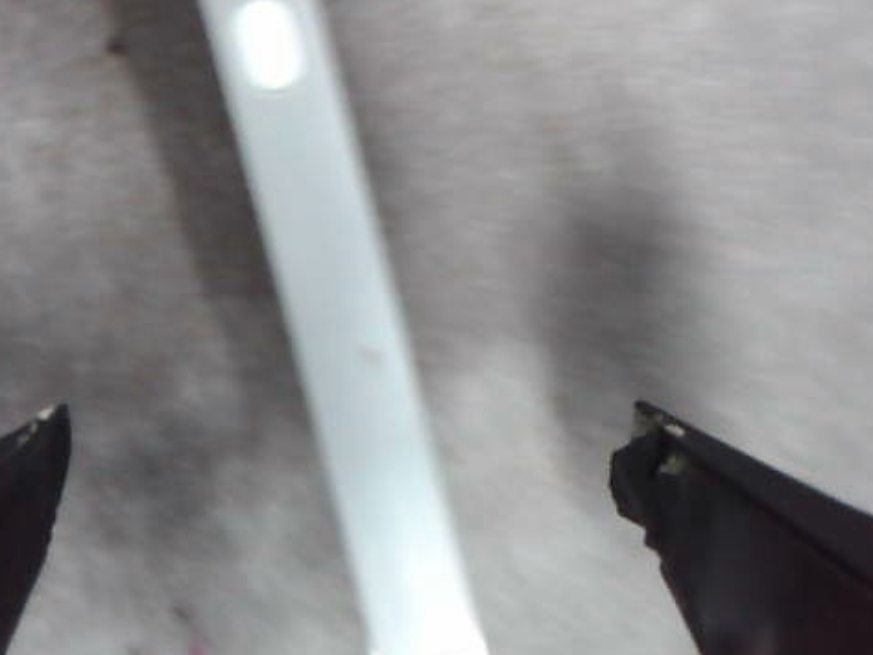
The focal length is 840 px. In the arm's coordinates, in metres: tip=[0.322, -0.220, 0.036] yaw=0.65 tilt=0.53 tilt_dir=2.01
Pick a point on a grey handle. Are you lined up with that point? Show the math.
Grey handle: pixel (327, 285)
Going straight down, the gripper lands at: (336, 429)
Offset right in the picture ~ -0.001 m
Offset up in the picture ~ 0.026 m
Picture right, in the arm's axes = (cos(yaw), sin(yaw)) = (cos(0.65), sin(0.65)) = (0.796, 0.605)
Picture up, in the arm's axes = (-sin(yaw), cos(yaw)) = (-0.605, 0.796)
Move = offset right * picture right + offset up * picture up = -0.001 * (0.796, 0.605) + 0.026 * (-0.605, 0.796) = (-0.017, 0.020) m
Goal = tip + move = (0.322, -0.220) + (-0.017, 0.020) = (0.305, -0.200) m
Length of the move = sqrt((-0.017)**2 + 0.020**2) = 0.026 m
Lined up (within 0.02 m)? 0.026 >= 0.02, so no
